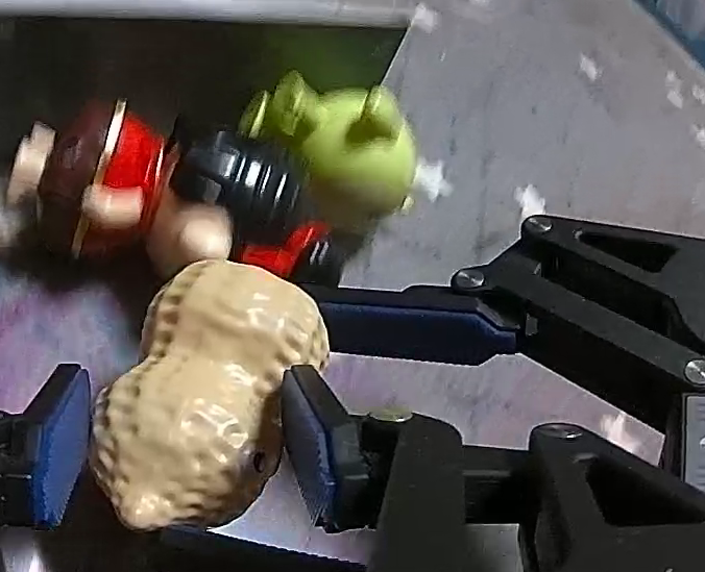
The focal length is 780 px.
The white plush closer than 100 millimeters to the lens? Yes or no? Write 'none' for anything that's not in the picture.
none
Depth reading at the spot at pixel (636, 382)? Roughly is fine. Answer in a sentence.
The distance between the camera and the spot at pixel (636, 382) comes out to 169 millimeters.
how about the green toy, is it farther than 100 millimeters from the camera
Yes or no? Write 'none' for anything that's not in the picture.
yes
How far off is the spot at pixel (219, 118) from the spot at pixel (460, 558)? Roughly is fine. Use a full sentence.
distance from the spot at pixel (460, 558) to the spot at pixel (219, 118) is roughly 220 millimeters
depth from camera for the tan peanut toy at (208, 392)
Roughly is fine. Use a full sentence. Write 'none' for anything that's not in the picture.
By my estimate, the tan peanut toy at (208, 392) is 156 millimeters from the camera.
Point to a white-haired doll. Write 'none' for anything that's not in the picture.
none
